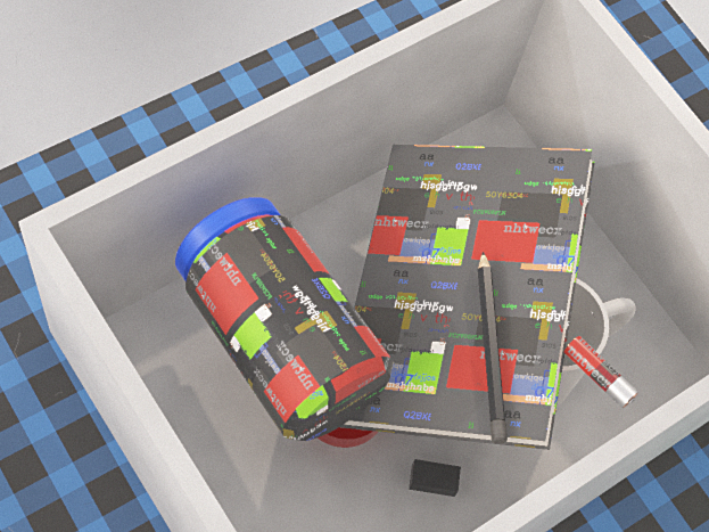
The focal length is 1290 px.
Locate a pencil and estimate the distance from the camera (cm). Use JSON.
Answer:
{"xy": [492, 353], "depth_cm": 79.4}

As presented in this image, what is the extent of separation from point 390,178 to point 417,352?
0.442 ft

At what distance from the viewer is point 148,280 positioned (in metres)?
0.895

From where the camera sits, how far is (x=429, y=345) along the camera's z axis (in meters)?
0.821

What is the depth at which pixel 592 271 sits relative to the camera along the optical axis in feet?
3.155

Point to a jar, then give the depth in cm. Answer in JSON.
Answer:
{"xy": [282, 319], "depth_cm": 75.8}

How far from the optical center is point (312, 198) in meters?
0.946

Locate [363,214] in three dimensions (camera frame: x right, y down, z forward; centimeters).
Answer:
(0.7, -3.8, 96.1)

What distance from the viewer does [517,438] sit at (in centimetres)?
77.5

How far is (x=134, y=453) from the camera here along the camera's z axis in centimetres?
81.3

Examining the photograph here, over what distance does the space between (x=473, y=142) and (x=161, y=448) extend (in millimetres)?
405

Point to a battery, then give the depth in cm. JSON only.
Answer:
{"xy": [601, 371], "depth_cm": 79.0}

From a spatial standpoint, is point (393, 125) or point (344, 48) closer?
point (393, 125)

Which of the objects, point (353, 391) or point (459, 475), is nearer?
point (353, 391)

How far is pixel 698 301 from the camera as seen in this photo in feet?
2.982

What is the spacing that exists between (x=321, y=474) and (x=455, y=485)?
9.1cm

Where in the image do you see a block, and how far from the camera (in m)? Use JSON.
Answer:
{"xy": [435, 477], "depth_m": 0.868}

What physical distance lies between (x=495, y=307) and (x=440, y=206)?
0.285ft

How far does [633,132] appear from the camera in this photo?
2.876 ft

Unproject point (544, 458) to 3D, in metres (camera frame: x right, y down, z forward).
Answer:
(0.132, 0.134, 0.897)

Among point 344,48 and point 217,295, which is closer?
point 217,295
